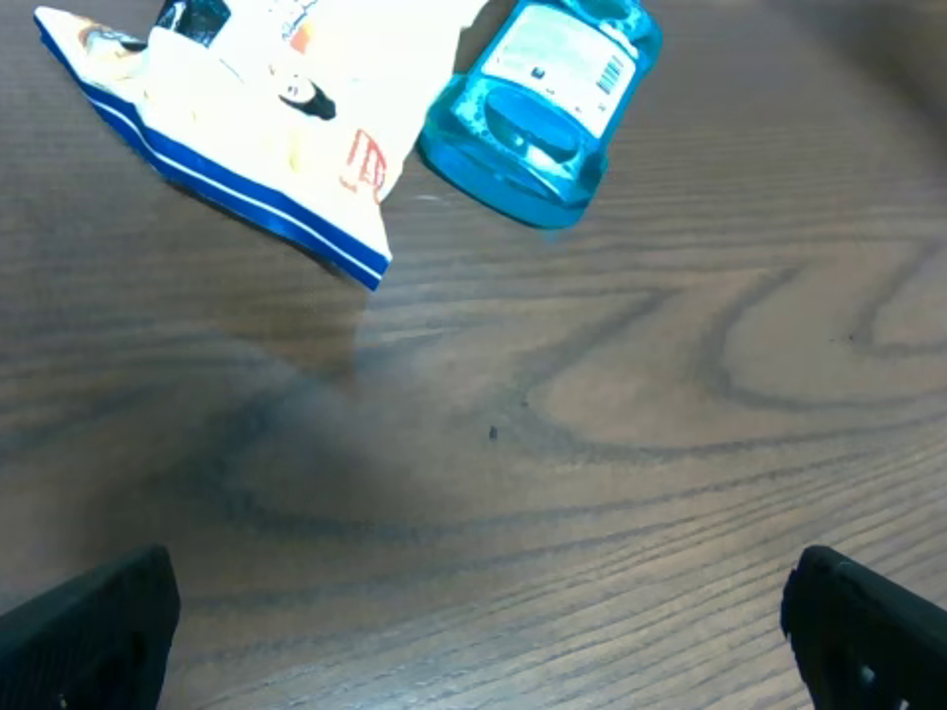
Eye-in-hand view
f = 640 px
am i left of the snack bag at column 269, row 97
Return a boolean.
false

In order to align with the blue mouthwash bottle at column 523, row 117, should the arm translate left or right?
From the hand's current position, the blue mouthwash bottle at column 523, row 117 is to the right.

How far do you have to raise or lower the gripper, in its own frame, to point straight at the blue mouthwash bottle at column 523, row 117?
The up/down offset of the blue mouthwash bottle at column 523, row 117 from the tool axis, in gripper coordinates, is 5 cm up.

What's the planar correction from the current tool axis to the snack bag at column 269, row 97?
To center the snack bag at column 269, row 97 on the tool axis, the gripper moves 7 cm left and 6 cm up.

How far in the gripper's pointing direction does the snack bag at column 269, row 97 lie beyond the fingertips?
For the fingertips to be even with the snack bag at column 269, row 97, the arm must advance 15 cm.

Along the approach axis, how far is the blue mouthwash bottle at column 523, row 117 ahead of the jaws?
Only counting the approach direction, the blue mouthwash bottle at column 523, row 117 is forward of the fingertip plane by 21 cm.

